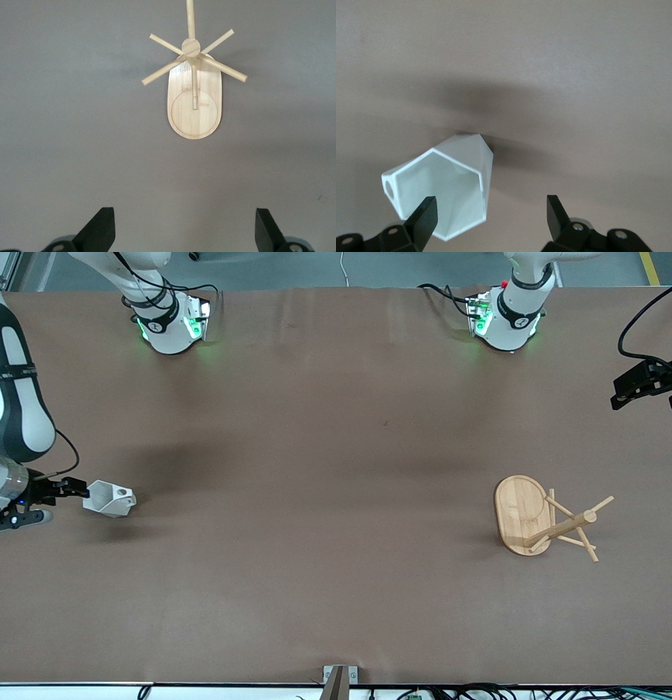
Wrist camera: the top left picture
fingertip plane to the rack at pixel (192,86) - 16.7 in
